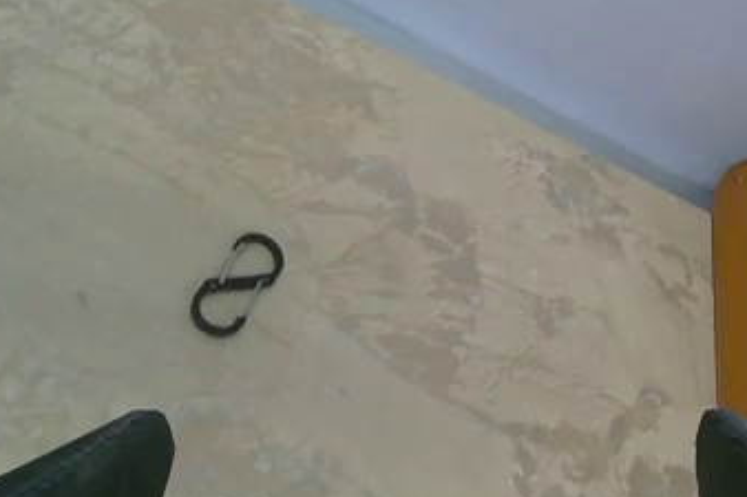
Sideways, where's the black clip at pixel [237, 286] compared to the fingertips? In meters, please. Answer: left by 0.088
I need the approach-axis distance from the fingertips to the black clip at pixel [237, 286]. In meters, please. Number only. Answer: 0.154
